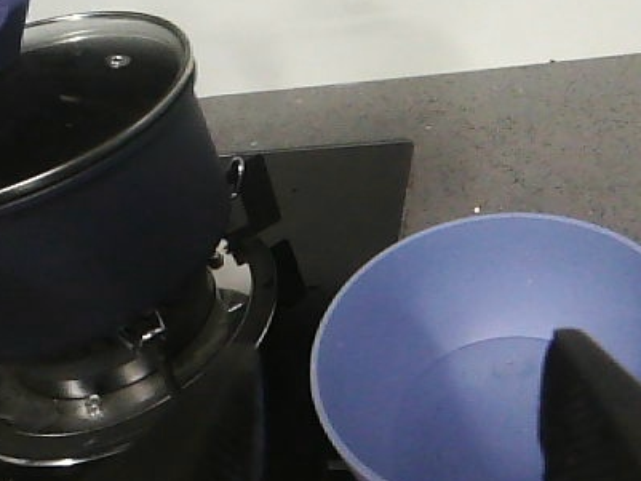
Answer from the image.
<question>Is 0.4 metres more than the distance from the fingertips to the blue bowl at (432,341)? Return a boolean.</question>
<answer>True</answer>
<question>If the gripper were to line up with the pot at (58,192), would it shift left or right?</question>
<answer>Left</answer>
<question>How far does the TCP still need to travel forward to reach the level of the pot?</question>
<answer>Approximately 0.186 metres</answer>
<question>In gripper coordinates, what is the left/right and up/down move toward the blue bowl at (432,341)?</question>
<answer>Right by 0.016 metres, down by 0.133 metres</answer>
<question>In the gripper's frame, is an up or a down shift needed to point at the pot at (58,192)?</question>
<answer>Down</answer>
